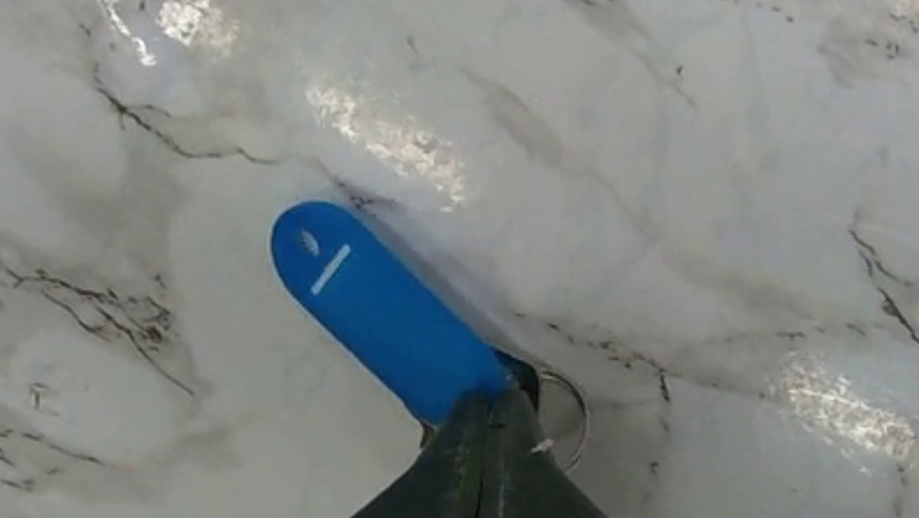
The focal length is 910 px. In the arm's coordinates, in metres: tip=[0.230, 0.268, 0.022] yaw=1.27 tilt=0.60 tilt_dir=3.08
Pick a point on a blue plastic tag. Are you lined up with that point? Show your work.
Blue plastic tag: pixel (335, 265)
Spot straight below the gripper: (504, 390)
Gap right in the picture ≈ -0.026 m
Gap up in the picture ≈ 0.023 m
Picture right, in the arm's axes = (cos(yaw), sin(yaw)) = (cos(1.27), sin(1.27)) = (0.296, 0.955)
Picture up, in the arm's axes = (-sin(yaw), cos(yaw)) = (-0.955, 0.296)
Move = gap right · picture right + gap up · picture up = -0.026 · (0.296, 0.955) + 0.023 · (-0.955, 0.296) = (-0.030, -0.018) m
New position = tip + move = (0.230, 0.268) + (-0.030, -0.018) = (0.200, 0.250) m
Length of the move = √((-0.030)² + (-0.018)²) = 0.035 m
Lined up (within 0.02 m)? 0.035 ≥ 0.02, so no
